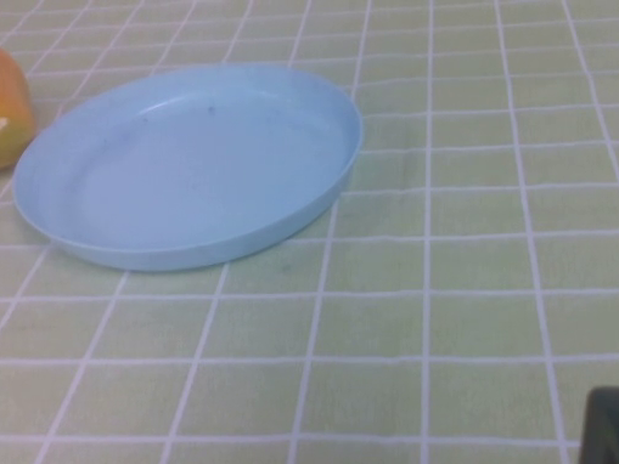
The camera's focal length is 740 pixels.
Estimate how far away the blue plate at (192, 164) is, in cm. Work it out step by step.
Actual span ≈ 19.1 cm
Opposite edges: (15, 203), (363, 134)
Span in the image = √((363 − 15)² + (203 − 134)²) = 355 px
Depth = focal length × actual span / span in the image = 740 × 19.1 / 355 = 39.8 cm
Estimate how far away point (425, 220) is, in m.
0.382
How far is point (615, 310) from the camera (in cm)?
32.2
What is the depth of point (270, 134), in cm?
45.9
